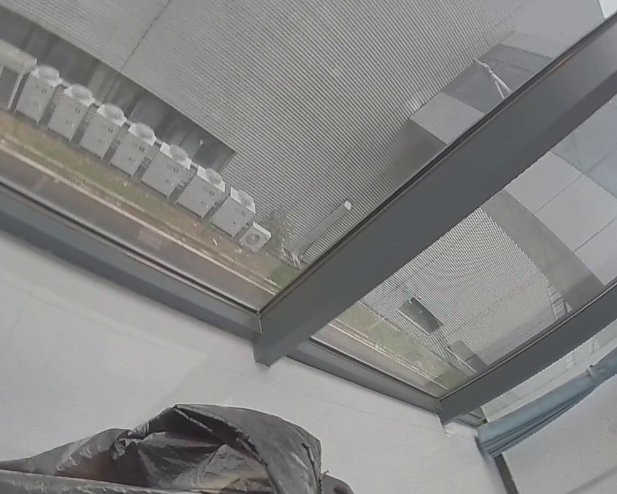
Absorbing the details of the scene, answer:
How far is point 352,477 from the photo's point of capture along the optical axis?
3.004ft

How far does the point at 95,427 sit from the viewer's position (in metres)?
0.48

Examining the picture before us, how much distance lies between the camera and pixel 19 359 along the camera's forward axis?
450 millimetres

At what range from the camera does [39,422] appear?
15.91 inches

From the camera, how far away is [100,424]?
19.34 inches

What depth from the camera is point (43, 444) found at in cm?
38.4
